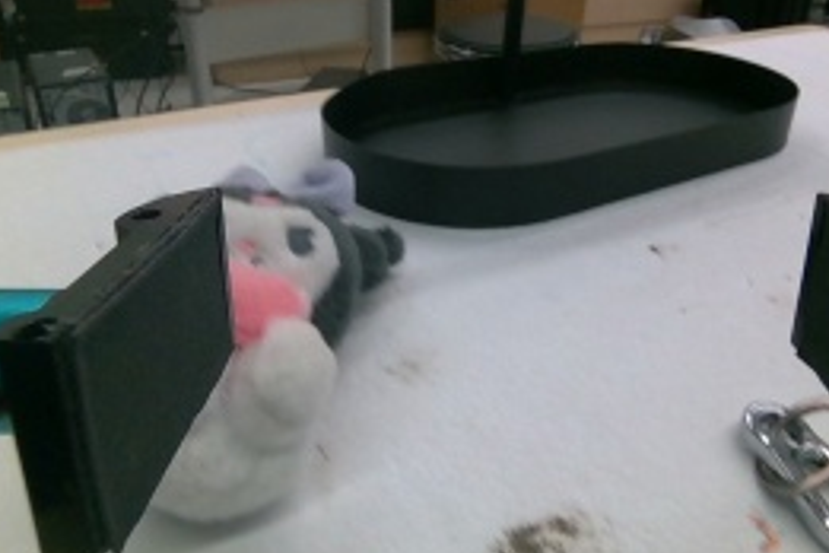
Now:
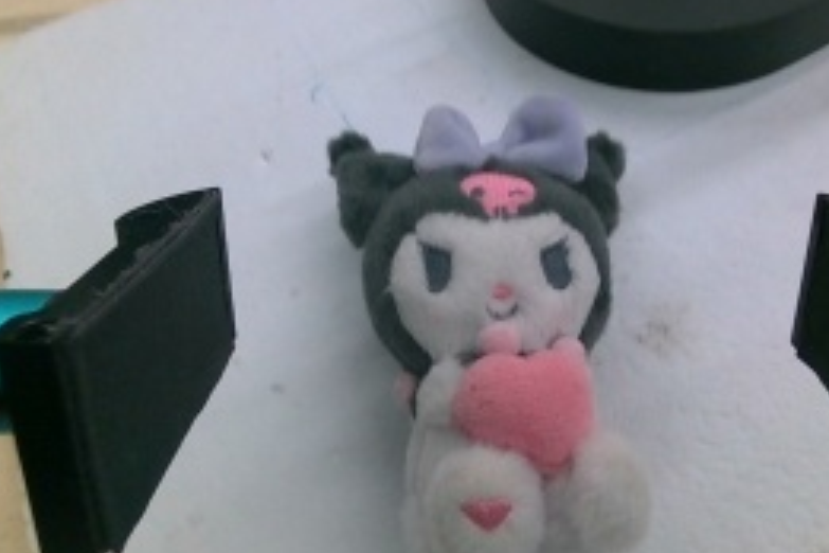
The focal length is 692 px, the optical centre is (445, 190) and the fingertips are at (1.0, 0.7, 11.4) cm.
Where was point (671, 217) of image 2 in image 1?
[439, 299]
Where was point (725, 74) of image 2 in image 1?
[505, 214]
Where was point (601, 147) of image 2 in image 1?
[383, 233]
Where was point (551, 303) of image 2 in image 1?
[287, 261]
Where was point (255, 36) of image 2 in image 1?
[124, 178]
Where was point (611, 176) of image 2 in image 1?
[387, 254]
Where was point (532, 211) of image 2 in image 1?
[290, 205]
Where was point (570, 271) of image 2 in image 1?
[311, 245]
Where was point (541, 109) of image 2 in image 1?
[324, 168]
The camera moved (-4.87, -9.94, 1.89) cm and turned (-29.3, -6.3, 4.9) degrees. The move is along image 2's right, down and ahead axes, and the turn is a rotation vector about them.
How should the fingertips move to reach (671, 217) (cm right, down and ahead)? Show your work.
In image 1: (439, 299)
Lens distortion: small
Corrected for the turn = (439, 299) rotated by (29.3, 6.3, -4.9) degrees = (513, -70)
Disparity in y = -70 - 217 = -287 px
Pixels from centre = -70 - 190 = -260 px
Depth = (focal length * move down - pixels from centre * move ahead) / disparity = (692 * (-9.94) - (-260) * 1.89) / (-287) = (-6878.48 - (-491.4)) / (-287) = -6387.08 / (-287) = 22.3 cm
Right of the camera = (x - centre x) * depth / focal length = (671 - 445) * 22.3 / 692 = 7.3 cm
Down from the camera = (y - centre y) * depth / focal length = (217 - 190) * 22.3 / 692 = 0.9 cm
Offset = (right, down, depth) - fingertips = (7.3, 0.9, 22.3) - (1.0, 0.7, 11.4) = (6.3, 0.2, 10.9) cm
If I closed now, would that point be between the fingertips? no
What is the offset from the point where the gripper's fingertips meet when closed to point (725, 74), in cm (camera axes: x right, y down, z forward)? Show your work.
In image 1: (505, 214)
Lens distortion: small
Corrected for the turn = (505, 214) rotated by (29.3, 6.3, -4.9) degrees = (582, -180)
Disparity in y = -180 - 74 = -254 px
Pixels from centre = -180 - 190 = -370 px
Depth = (focal length * move down - pixels from centre * move ahead) / disparity = (692 * (-9.94) - (-370) * 1.89) / (-254) = (-6878.48 - (-699.3)) / (-254) = -6179.18 / (-254) = 24.3 cm
Right of the camera = (x - centre x) * depth / focal length = (725 - 445) * 24.3 / 692 = 9.8 cm
Down from the camera = (y - centre y) * depth / focal length = (74 - 190) * 24.3 / 692 = -4.1 cm
Offset = (right, down, depth) - fingertips = (9.8, -4.1, 24.3) - (1.0, 0.7, 11.4) = (8.8, -4.8, 12.9) cm
If I closed now, would that point be between the fingertips? no
